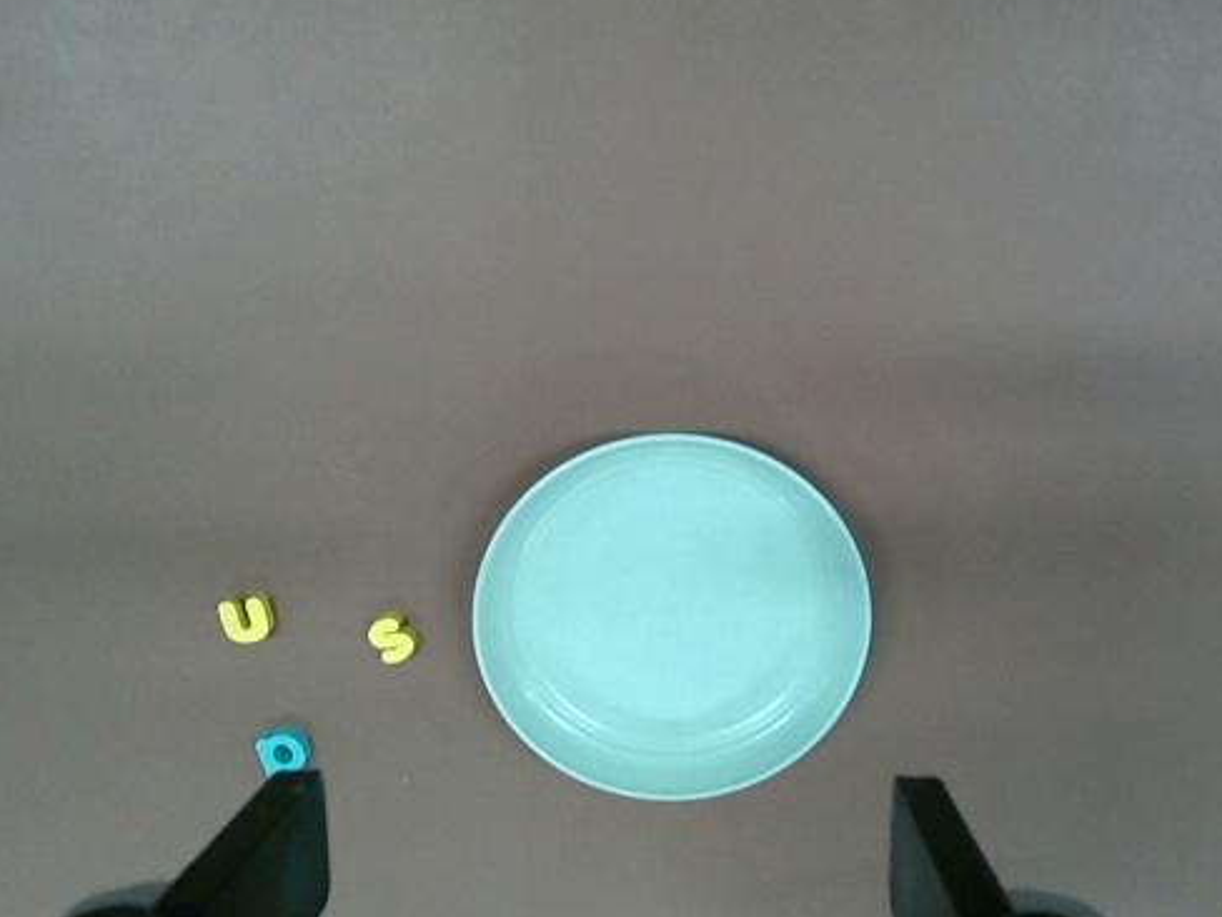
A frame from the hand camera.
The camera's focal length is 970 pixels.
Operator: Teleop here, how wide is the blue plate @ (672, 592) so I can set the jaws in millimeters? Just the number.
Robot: 195
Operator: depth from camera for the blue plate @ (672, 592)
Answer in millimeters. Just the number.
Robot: 498
